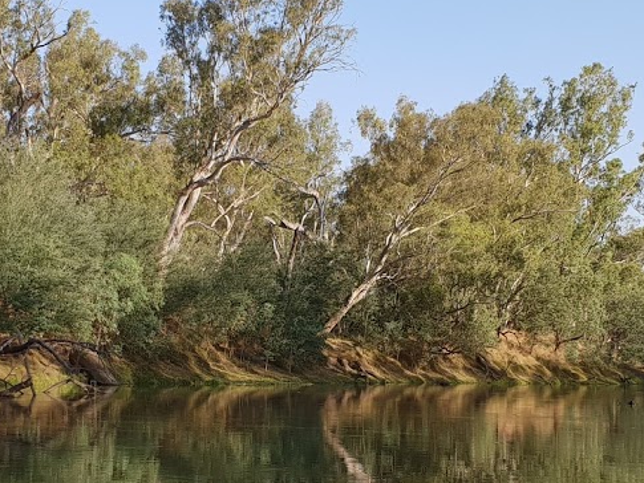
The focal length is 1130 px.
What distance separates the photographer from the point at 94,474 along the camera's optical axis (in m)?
17.2

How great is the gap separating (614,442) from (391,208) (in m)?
34.9

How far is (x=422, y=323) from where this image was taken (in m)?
67.5

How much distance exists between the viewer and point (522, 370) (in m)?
73.9

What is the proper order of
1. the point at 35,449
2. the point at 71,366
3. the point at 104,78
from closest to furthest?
the point at 35,449
the point at 71,366
the point at 104,78

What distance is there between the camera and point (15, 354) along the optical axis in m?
37.0

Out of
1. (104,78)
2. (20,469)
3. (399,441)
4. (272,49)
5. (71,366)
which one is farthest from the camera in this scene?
(104,78)

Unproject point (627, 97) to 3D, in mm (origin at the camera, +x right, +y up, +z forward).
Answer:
(21503, 10105, 79882)

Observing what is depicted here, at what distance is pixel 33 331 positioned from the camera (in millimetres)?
38766

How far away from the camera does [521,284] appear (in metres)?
71.4

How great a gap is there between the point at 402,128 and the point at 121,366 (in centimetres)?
2217

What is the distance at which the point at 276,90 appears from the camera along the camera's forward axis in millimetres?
51802

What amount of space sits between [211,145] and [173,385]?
1218 cm

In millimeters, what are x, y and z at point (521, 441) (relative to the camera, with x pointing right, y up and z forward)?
(4728, -4738, 26403)

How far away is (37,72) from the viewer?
59221mm

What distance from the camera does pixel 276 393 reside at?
46.1 metres

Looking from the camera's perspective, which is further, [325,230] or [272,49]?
[325,230]

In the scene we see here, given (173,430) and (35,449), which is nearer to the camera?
(35,449)

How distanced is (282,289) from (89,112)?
1453 cm

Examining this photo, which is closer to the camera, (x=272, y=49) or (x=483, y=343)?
(x=272, y=49)

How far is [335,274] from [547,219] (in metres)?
15.9

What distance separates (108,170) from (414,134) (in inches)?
637

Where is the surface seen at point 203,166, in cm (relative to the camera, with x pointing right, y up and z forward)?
(-540, 340, 5189)
